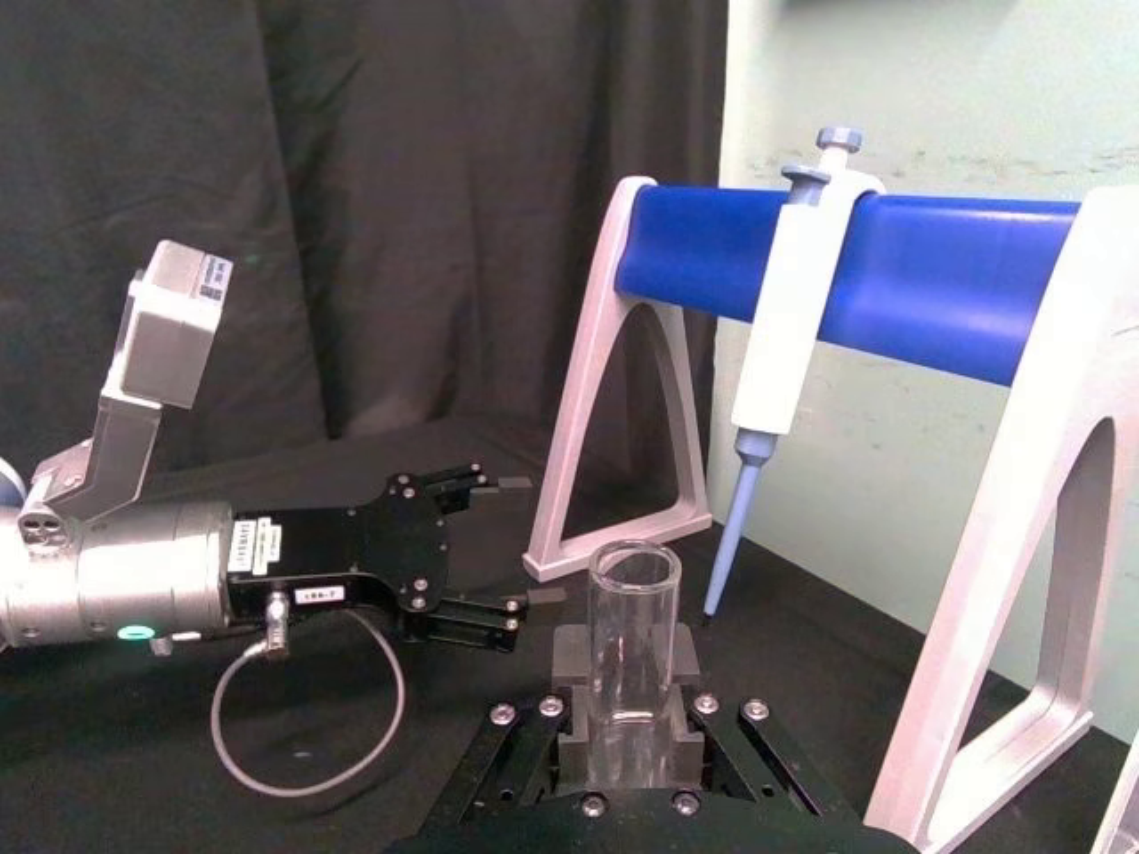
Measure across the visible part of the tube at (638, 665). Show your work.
Physical span ≈ 1.6 cm
Edges: (591, 665), (671, 665)
Span in the image = 671 − 591 = 80 px
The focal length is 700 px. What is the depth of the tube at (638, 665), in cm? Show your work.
Distance = focal length × physical span ÷ span in the image = 700 × 1.6 ÷ 80 = 14.0 cm
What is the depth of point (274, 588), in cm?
30.4
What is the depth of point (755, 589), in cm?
50.4
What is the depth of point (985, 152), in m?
0.63
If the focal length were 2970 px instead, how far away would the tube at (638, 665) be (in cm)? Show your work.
Distance = focal length × physical span ÷ span in the image = 2970 × 1.6 ÷ 80 = 59.4 cm
